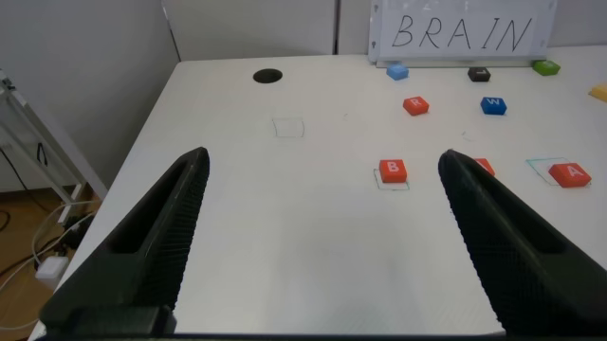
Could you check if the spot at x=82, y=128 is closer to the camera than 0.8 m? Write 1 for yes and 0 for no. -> 1
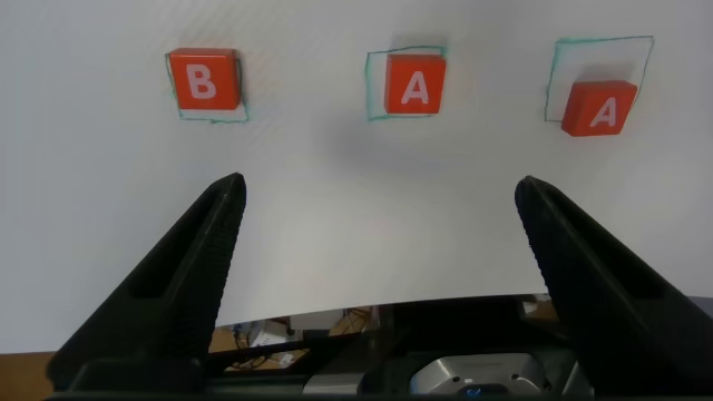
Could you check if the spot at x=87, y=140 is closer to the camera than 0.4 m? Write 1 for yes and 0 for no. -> 1
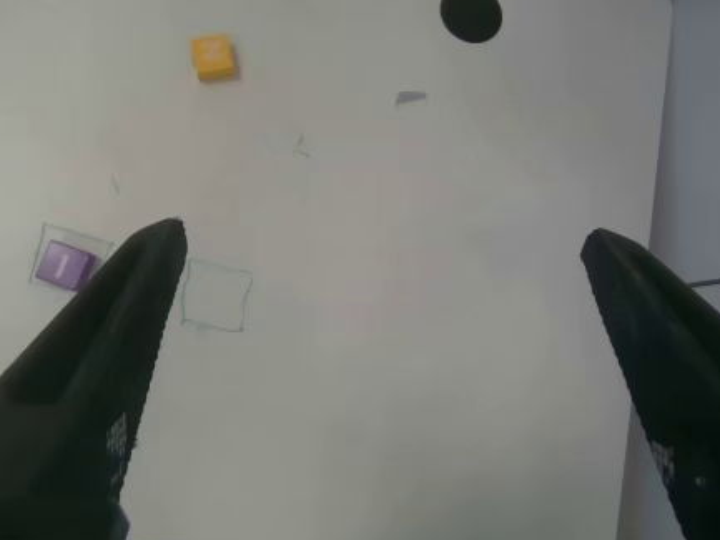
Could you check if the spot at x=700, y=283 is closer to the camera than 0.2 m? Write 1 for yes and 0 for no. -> 0
